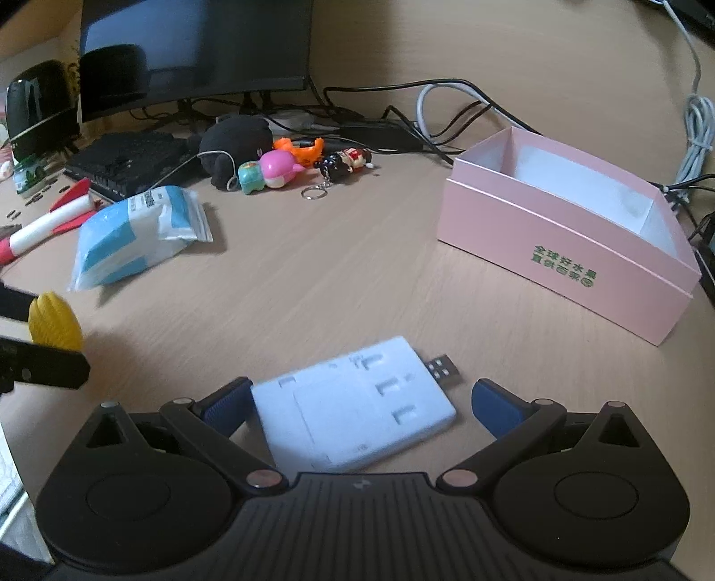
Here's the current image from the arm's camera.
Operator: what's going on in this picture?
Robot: a black gripper is reaching over a light wooden desk toward a white device with a usb plug, with a pink box, a blue and white packet, small toys, a keyboard and a monitor further back.
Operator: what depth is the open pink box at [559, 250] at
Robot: About 19.3 centimeters
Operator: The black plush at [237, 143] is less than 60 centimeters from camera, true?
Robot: Yep
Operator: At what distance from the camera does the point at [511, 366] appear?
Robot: About 16.9 centimeters
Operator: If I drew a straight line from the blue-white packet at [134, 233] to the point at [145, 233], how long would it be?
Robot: About 0.9 centimeters
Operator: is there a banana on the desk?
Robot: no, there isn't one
